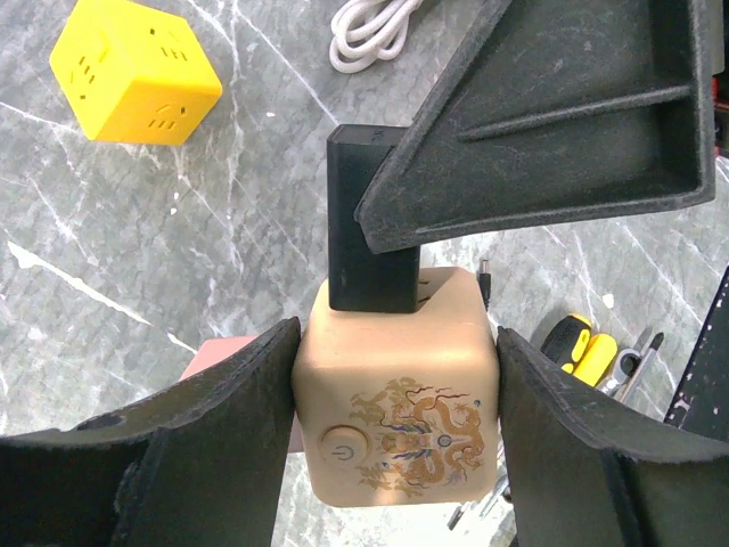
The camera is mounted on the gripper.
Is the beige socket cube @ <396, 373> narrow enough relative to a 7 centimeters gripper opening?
yes
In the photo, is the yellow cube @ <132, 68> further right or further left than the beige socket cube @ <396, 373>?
left
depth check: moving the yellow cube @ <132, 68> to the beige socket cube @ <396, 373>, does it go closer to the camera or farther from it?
closer
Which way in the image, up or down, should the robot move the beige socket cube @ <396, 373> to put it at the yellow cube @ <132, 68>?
up
